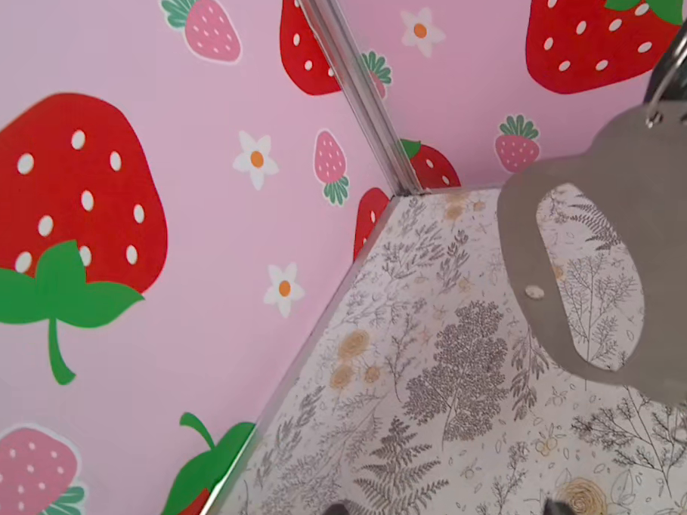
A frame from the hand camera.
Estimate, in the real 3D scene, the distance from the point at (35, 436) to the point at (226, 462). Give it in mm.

approx 186 mm

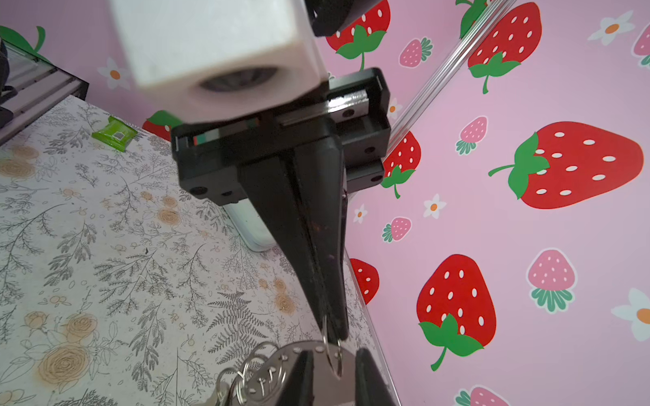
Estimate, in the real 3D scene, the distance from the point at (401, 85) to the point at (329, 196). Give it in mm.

approx 783 mm

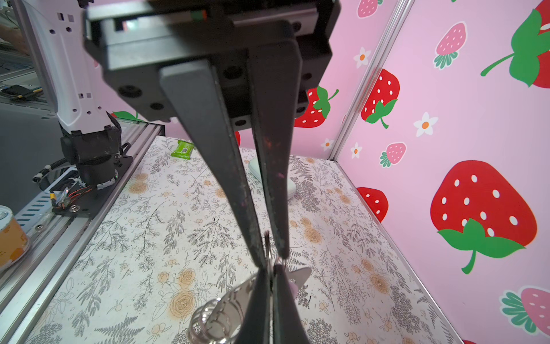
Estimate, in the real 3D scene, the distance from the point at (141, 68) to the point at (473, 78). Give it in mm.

approx 648 mm

